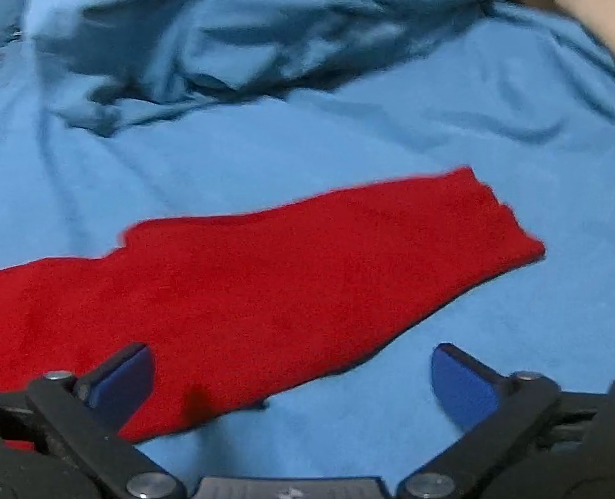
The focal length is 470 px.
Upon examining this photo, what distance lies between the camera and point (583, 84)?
325mm

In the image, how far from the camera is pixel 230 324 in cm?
18.6

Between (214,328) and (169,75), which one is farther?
(169,75)

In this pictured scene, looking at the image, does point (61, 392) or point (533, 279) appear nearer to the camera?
point (61, 392)

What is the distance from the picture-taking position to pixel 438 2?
0.411 m

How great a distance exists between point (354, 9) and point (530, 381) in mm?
382

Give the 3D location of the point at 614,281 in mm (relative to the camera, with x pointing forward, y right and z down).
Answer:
(181, 140, 14)

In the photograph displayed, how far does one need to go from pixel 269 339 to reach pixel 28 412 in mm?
108

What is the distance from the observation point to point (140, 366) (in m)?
0.116

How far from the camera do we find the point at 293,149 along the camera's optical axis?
0.990 ft

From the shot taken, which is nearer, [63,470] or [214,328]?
[63,470]

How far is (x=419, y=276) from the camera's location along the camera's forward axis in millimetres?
193

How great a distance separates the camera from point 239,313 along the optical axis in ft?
0.623

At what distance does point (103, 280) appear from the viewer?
21.3 centimetres

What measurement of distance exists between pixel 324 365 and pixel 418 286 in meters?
0.052

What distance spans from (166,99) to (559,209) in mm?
320

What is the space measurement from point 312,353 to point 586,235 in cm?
15.0

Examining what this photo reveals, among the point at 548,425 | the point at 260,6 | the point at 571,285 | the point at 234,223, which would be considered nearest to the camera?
the point at 548,425

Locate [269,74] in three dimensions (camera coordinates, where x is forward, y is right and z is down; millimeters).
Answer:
(380, -32, -149)

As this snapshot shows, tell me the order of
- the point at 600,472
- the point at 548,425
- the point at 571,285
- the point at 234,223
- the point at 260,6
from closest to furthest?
the point at 600,472
the point at 548,425
the point at 571,285
the point at 234,223
the point at 260,6

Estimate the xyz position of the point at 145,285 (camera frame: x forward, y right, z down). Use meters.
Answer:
(0.207, -0.074, 0.016)

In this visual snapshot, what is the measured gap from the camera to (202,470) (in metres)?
0.144
